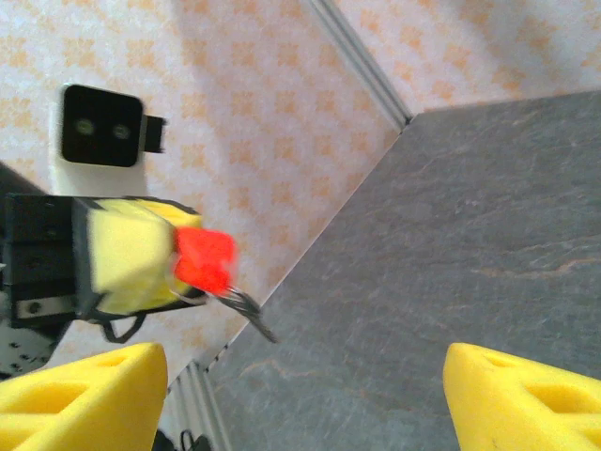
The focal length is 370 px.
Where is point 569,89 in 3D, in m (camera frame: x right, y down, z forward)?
(0.392, -0.196, 0.537)

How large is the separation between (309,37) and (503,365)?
802 millimetres

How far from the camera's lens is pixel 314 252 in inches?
28.76

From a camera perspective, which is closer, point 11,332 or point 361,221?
point 11,332

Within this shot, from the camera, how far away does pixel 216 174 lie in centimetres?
73.3

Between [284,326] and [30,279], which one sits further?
[284,326]

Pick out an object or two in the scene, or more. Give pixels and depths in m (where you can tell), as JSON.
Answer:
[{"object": "red tag", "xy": [205, 260], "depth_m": 0.133}, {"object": "key", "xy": [250, 314]}]

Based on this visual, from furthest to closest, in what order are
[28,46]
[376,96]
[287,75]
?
[376,96], [287,75], [28,46]

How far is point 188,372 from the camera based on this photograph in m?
0.755

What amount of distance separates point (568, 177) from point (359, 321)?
0.321 meters

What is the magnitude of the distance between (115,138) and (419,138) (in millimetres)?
643

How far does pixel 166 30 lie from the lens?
652 millimetres

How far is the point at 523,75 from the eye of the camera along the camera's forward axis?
575 millimetres

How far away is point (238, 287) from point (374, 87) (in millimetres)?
540

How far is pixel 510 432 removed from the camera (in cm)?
6.6

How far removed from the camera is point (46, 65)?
59.0 cm

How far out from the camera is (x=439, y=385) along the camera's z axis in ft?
1.252

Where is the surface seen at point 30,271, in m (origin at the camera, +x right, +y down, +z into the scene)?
(-0.136, 0.024, 0.180)
